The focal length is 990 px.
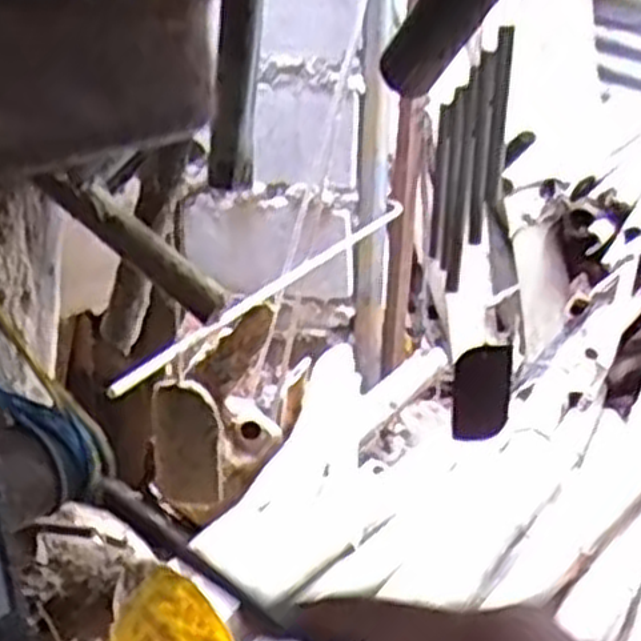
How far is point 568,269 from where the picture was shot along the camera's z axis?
216.5 cm

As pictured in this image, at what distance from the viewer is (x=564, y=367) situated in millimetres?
1847

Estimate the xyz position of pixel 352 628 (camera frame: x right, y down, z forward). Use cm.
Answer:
(0.9, 8.7, 27.0)

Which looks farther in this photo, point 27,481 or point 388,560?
point 388,560

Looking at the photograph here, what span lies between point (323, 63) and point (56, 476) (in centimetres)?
177.4

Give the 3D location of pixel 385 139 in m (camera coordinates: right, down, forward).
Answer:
(0.130, -0.358, 2.036)

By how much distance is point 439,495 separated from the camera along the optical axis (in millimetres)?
1490

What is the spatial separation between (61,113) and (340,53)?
1856 millimetres

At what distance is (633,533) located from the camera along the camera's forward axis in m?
1.135

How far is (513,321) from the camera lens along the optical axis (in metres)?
2.237

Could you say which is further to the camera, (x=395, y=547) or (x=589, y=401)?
(x=589, y=401)

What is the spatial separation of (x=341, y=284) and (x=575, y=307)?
1.594 ft

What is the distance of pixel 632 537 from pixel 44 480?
988mm

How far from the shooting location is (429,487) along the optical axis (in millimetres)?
1495

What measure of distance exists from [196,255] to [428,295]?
532 millimetres

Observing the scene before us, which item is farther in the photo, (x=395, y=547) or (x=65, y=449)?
(x=395, y=547)

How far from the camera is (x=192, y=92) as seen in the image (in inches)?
6.89

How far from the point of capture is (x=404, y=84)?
2.080 feet

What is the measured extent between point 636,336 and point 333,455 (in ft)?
2.464

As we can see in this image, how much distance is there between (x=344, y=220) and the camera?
6.671 ft

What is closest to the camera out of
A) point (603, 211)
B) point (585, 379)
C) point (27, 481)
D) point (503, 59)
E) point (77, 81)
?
point (77, 81)

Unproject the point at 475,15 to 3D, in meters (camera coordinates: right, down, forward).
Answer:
(0.085, -0.166, 0.571)

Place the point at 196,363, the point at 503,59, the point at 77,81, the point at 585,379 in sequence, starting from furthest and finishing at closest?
the point at 585,379
the point at 196,363
the point at 503,59
the point at 77,81
